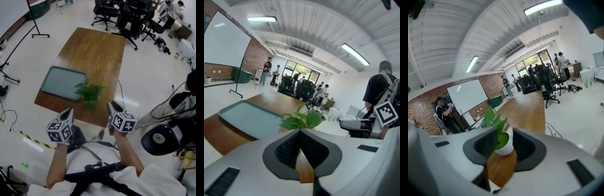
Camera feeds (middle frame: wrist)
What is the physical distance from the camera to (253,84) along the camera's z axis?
295.4 centimetres

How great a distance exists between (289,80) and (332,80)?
361.9 centimetres

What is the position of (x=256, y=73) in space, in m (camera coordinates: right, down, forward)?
(-3.091, -1.650, 3.776)

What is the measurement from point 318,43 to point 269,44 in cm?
312.6

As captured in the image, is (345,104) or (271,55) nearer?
(345,104)

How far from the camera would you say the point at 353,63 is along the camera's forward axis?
255.5 centimetres

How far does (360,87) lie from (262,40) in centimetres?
596.1

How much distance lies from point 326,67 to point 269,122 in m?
4.841

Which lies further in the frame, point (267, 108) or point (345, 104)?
point (345, 104)

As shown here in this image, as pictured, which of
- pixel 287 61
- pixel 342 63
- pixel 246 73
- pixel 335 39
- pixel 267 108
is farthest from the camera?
pixel 287 61

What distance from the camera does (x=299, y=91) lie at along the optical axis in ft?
5.820

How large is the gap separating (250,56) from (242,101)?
402.5 cm

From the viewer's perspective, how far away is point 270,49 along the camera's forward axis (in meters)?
3.798

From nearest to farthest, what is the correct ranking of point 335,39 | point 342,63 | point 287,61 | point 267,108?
1. point 267,108
2. point 335,39
3. point 342,63
4. point 287,61

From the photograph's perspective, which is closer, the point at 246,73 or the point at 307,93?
the point at 307,93

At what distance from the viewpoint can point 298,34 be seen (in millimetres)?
2098

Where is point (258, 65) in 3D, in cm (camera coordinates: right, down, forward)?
(-300.0, -221.1, 372.9)

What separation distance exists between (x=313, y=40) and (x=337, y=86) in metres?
3.174

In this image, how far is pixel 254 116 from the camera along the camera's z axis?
0.336 metres

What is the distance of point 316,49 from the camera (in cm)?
288.7

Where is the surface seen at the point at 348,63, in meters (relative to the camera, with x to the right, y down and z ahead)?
(2.274, -1.628, 2.554)

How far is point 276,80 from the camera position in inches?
174.19

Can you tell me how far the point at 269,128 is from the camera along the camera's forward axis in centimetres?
31.9
